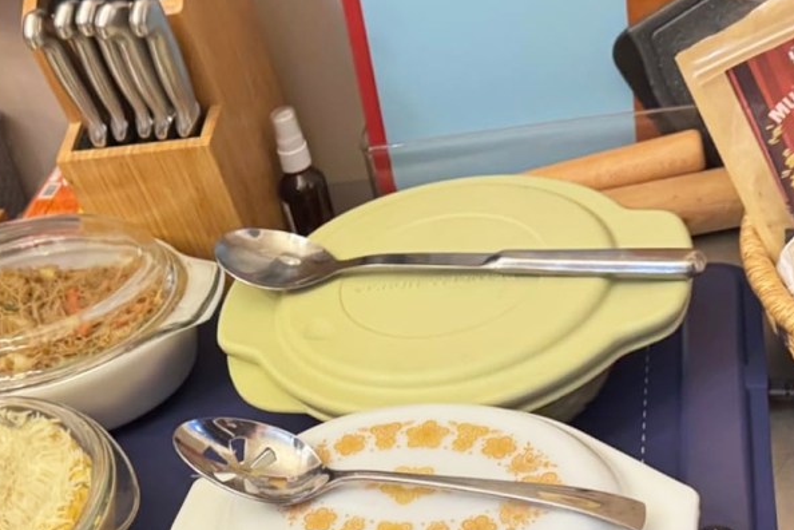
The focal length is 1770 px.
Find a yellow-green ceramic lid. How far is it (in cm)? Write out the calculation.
Location: (455, 309)
Edges: (226, 349), (687, 245)
Apparent span = √((687 - 226)² + (349 - 245)²) = 473 px
Physical span ≈ 30.9 cm
Distance = focal length · physical span / apparent span = 1770 · 30.9 / 473 = 115.6 cm
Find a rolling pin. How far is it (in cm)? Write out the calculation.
Location: (632, 162)
Edges: (528, 173), (703, 150)
Apparent span = √((703 - 528)² + (173 - 150)²) = 177 px
Physical span ≈ 12.7 cm
Distance = focal length · physical span / apparent span = 1770 · 12.7 / 177 = 127.0 cm
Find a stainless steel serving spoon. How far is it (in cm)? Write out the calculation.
Location: (318, 264)
Edges: (214, 256), (703, 264)
Apparent span = √((703 - 214)² + (264 - 256)²) = 489 px
Physical span ≈ 33.4 cm
Distance = focal length · physical span / apparent span = 1770 · 33.4 / 489 = 120.9 cm
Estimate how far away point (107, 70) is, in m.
1.259
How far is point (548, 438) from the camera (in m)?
1.036
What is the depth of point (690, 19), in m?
1.254
